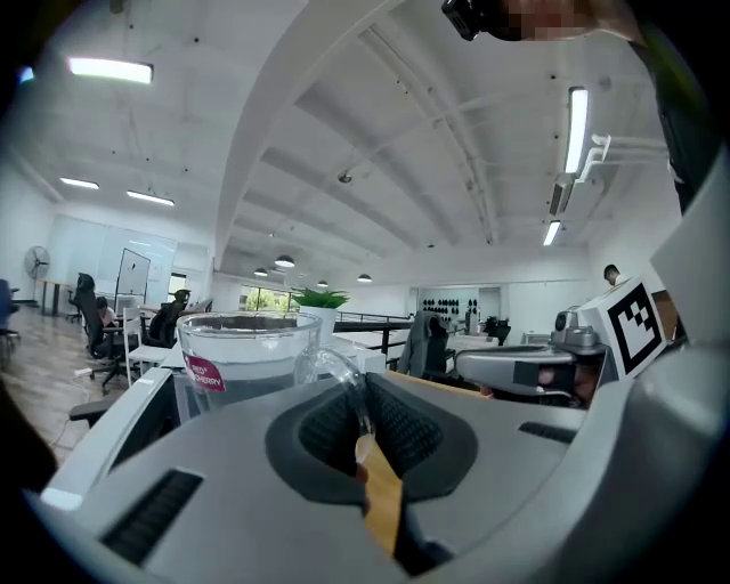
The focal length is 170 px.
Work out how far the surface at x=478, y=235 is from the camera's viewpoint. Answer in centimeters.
About 520.6 centimeters.
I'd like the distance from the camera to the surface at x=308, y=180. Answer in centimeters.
Estimated at 340.5 centimeters.
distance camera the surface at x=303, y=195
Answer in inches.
Approximately 161.3 inches.
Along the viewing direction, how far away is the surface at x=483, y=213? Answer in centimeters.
That's 358.9 centimeters.
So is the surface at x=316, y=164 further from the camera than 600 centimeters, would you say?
No.
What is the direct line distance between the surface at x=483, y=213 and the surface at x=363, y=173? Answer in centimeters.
Estimated: 303.8 centimeters.
